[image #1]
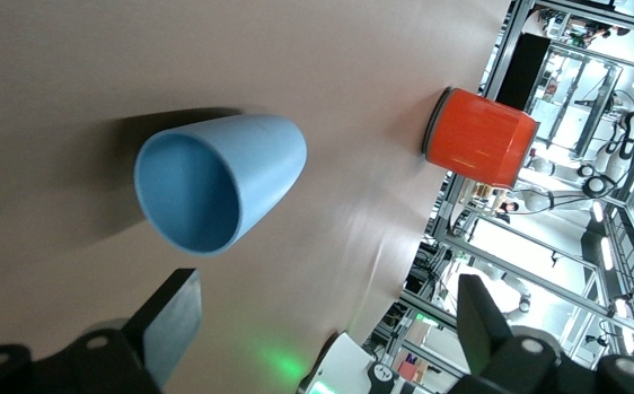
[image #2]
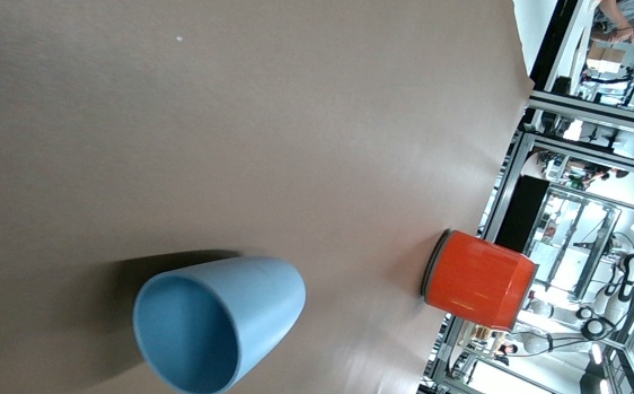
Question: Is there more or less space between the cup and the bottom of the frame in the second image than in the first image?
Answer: less

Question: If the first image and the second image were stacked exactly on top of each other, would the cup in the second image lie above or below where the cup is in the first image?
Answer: below

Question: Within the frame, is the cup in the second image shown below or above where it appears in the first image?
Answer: below

